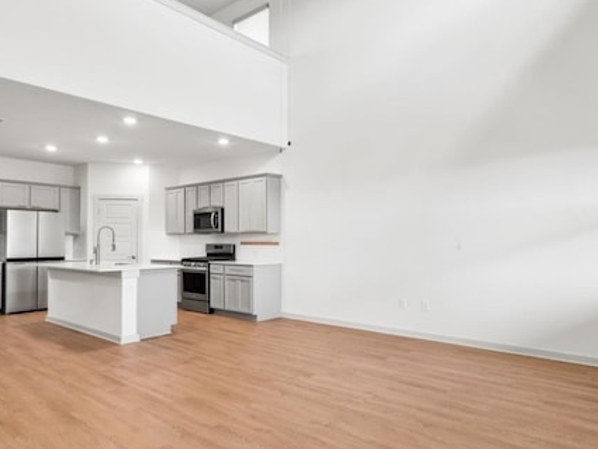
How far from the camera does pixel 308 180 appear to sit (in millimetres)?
6615

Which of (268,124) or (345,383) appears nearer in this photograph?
(345,383)

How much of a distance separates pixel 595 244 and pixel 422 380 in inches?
84.0

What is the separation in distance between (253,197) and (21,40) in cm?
369

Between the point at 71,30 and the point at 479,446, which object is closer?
the point at 479,446

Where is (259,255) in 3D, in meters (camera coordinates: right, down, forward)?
(-0.65, 0.51, 7.22)

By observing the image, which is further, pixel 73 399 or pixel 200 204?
pixel 200 204

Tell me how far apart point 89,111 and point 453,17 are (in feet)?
14.1

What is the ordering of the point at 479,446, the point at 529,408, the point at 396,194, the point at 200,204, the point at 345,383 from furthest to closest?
the point at 200,204
the point at 396,194
the point at 345,383
the point at 529,408
the point at 479,446

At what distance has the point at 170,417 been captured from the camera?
2937mm

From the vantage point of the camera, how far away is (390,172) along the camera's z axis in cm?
569

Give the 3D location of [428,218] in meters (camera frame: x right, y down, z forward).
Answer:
(1.56, -0.06, 5.32)

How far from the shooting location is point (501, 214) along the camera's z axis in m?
4.76

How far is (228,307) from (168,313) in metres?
1.45

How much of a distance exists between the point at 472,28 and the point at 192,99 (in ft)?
11.1

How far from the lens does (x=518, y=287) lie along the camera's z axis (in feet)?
15.1

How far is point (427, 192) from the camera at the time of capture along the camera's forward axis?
211 inches

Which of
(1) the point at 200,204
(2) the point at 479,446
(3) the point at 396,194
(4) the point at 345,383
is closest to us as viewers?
(2) the point at 479,446

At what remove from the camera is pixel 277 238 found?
7003 millimetres

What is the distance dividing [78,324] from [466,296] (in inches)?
192

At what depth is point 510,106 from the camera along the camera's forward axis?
15.6ft

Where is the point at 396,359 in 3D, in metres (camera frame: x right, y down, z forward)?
(0.98, 1.37, 4.42)

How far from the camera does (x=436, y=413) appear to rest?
9.96 feet
